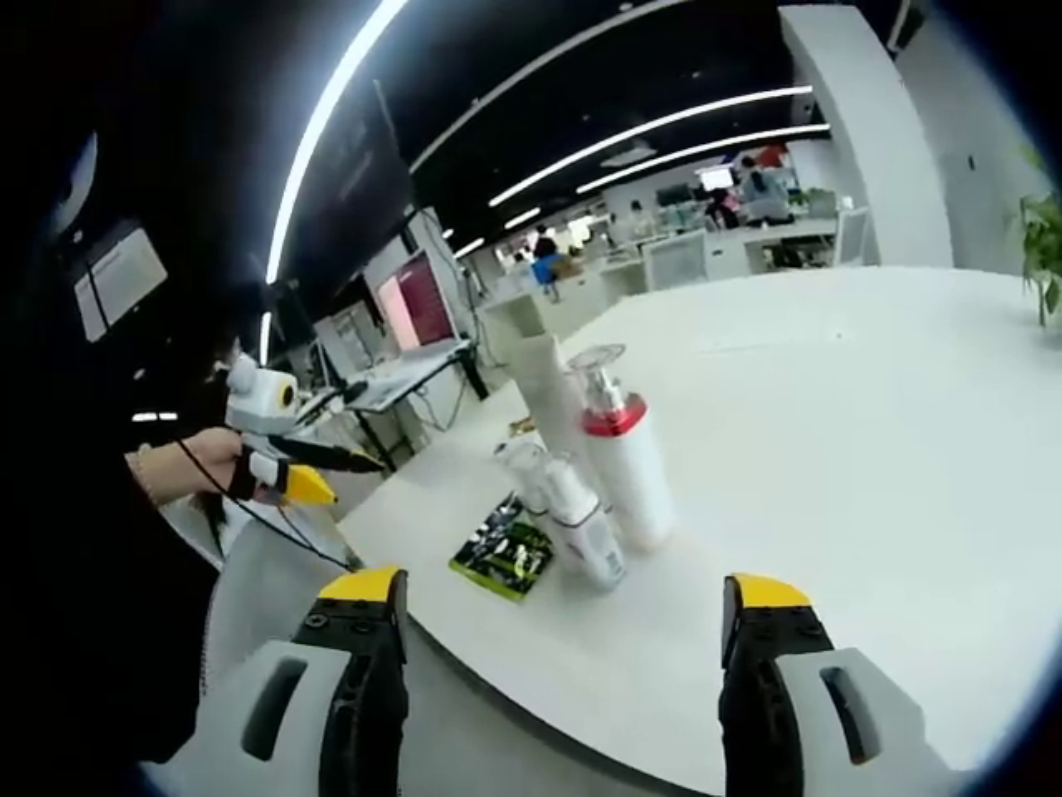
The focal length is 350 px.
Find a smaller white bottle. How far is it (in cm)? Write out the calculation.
Pixel: (584, 527)
Endpoints: (558, 534), (604, 511)
Size in the image = sqrt((604 - 558)**2 + (534 - 511)**2) = 51 px
True size ~ 3.4 cm
Depth = focal length * true size / size in the image = 350 * 3.4 / 51 = 23.3 cm
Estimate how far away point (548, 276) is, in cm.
309.0
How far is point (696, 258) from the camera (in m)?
1.76
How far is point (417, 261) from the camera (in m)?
0.71
